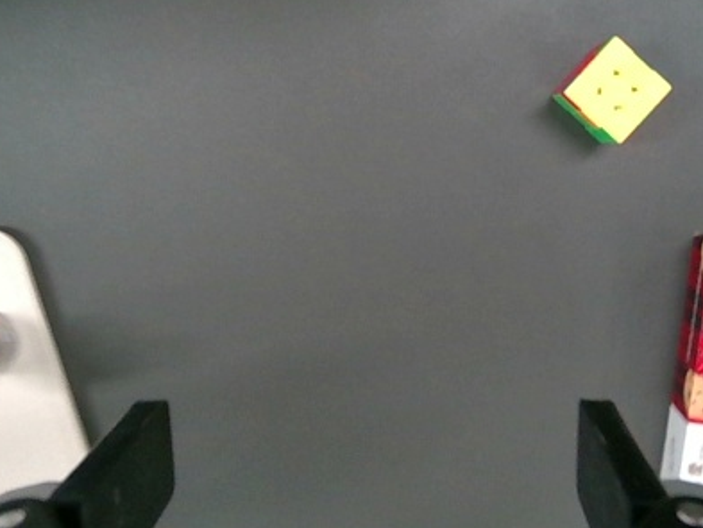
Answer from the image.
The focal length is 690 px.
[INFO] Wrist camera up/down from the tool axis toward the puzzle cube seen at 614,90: Up
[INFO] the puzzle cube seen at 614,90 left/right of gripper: Right
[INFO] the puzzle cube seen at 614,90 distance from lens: 50.0 cm
